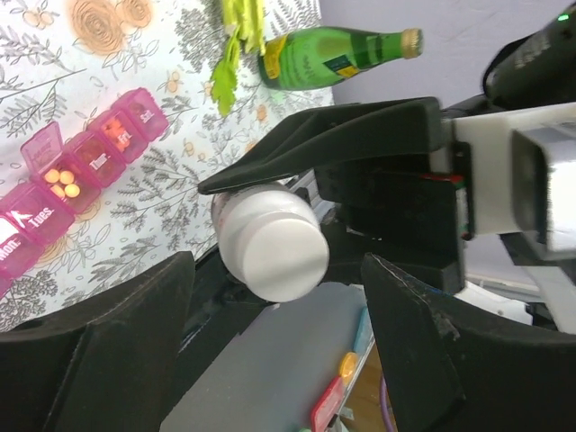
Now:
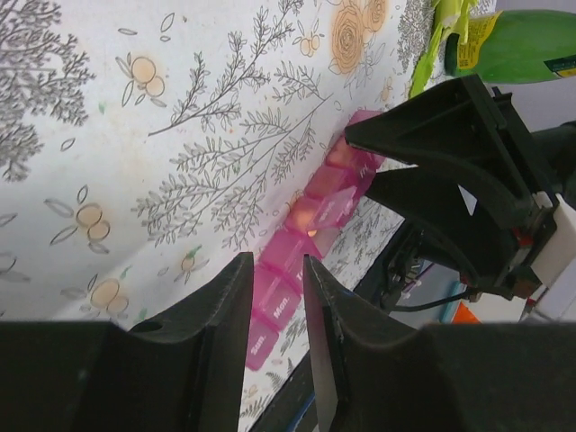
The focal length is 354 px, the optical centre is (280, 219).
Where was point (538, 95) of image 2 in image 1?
hidden
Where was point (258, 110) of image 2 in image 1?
out of view
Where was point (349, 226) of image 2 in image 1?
[147, 205]
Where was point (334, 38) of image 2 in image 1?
[75, 20]
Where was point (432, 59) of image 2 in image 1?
[233, 66]
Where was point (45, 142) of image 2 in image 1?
out of view
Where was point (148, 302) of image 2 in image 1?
out of view
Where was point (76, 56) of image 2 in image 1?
out of view
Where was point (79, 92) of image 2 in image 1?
out of view
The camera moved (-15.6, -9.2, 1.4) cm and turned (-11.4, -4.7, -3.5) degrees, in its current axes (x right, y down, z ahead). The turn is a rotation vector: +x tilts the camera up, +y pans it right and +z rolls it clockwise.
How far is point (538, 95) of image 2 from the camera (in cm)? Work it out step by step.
Same point in image 1: hidden, so can't triangulate
Depth by eye ≈ 54.5 cm
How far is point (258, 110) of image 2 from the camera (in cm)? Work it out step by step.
Same point in image 1: out of view, so can't triangulate
Depth by eye ≈ 19.2 cm
